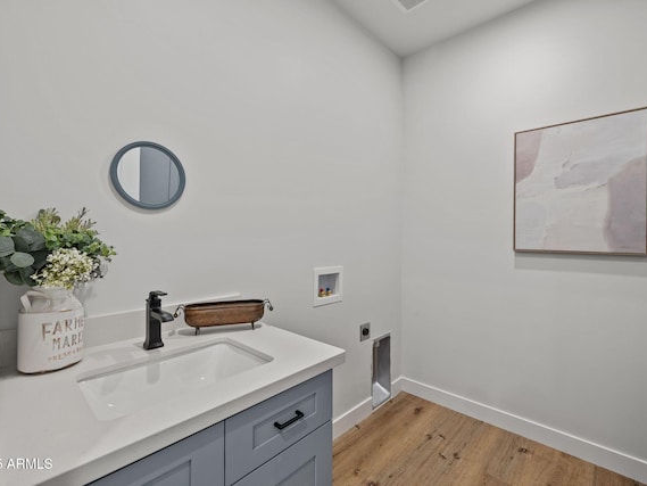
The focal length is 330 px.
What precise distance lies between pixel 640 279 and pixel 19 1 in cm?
270

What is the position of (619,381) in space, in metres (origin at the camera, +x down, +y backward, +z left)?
(0.73, -1.67, -1.55)

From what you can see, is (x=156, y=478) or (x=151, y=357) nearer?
(x=156, y=478)

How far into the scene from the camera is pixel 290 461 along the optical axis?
38.2 inches

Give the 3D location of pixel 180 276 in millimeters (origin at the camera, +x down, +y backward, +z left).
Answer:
(131, -1328, 566)

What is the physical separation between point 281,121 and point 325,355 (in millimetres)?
1182

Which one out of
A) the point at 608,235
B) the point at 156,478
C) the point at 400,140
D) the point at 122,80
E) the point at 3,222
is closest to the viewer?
the point at 156,478

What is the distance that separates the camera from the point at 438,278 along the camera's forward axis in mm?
2358

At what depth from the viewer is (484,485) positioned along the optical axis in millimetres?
1610

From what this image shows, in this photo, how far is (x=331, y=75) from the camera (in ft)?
6.42

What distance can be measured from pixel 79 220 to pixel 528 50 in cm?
243

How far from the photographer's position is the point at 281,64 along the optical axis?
66.3 inches

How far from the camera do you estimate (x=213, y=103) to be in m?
1.43

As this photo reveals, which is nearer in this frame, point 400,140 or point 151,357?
point 151,357

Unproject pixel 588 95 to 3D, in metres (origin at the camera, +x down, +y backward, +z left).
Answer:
(-0.80, -1.73, -1.43)

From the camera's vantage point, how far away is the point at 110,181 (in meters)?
1.16

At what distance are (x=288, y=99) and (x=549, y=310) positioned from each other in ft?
6.22

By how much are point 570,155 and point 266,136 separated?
164 centimetres

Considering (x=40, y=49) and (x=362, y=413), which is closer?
(x=40, y=49)

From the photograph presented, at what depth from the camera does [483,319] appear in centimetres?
215

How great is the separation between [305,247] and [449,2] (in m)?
1.68

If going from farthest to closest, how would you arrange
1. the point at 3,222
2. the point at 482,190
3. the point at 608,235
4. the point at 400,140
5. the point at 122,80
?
the point at 400,140 → the point at 482,190 → the point at 608,235 → the point at 122,80 → the point at 3,222

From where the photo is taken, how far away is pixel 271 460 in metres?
0.92
